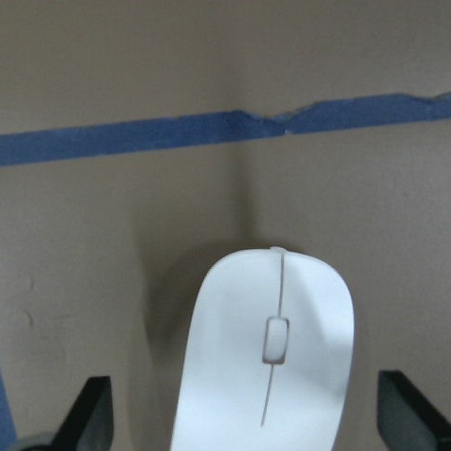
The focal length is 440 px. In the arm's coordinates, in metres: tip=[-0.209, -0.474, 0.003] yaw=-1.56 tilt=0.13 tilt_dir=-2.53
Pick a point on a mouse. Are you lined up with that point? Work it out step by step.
Mouse: pixel (267, 365)
Going straight down, the gripper lands at: (241, 382)
Gap right in the image ≈ 0.008 m
Gap up in the image ≈ 0.011 m
Image right, in the arm's axes = (cos(yaw), sin(yaw)) = (cos(-1.56), sin(-1.56)) = (0.011, -1.000)
Image up, in the arm's axes = (-sin(yaw), cos(yaw)) = (1.000, 0.011)
Move = gap right × image right + gap up × image up = 0.008 × (0.011, -1.000) + 0.011 × (1.000, 0.011) = (0.011, -0.008) m
New position = tip + move = (-0.209, -0.474) + (0.011, -0.008) = (-0.198, -0.482) m
Distance to move = √(0.011² + (-0.008)²) = 0.014 m
Lined up (within 0.02 m)? 0.014 < 0.02, so yes
